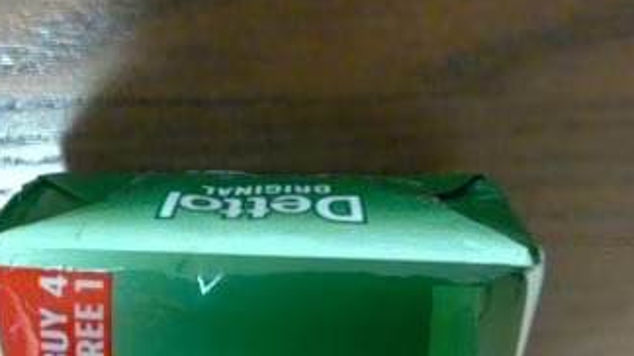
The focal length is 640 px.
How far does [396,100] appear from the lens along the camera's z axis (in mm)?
80

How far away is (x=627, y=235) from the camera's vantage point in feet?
0.29

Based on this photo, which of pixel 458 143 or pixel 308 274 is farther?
pixel 458 143

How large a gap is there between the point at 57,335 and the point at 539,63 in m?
0.06

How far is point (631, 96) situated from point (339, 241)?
46 mm

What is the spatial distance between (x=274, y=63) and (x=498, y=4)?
2.7 cm

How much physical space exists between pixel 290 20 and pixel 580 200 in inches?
1.75

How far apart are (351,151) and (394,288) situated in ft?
0.09

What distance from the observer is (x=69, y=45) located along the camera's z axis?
0.07 meters

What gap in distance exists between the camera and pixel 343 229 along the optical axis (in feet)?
0.20

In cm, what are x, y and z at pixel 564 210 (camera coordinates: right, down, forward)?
(3.2, 0.4, 8.7)

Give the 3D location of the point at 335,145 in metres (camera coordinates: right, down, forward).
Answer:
(0.002, -0.004, 0.081)

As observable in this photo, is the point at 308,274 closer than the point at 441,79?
Yes

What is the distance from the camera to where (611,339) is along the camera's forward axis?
95mm

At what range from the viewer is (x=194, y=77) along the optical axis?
77 millimetres

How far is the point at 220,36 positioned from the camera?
0.08 m

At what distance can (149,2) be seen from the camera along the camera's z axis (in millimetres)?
73

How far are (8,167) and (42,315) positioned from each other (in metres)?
0.03

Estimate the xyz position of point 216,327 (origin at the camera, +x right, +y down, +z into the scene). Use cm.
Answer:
(-1.0, 1.4, 5.8)

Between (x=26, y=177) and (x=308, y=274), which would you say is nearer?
(x=308, y=274)

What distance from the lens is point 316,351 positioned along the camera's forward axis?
0.06m
